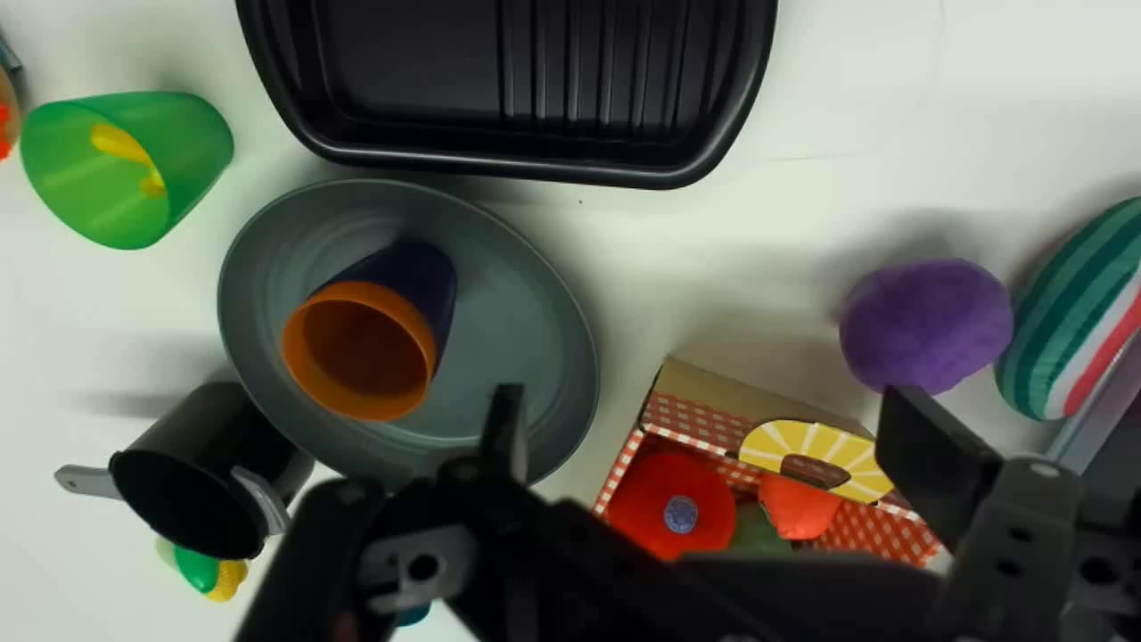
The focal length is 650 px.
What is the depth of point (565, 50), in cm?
33.5
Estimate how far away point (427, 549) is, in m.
0.113
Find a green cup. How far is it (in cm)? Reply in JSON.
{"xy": [117, 184], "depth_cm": 36.9}
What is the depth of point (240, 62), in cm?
36.8
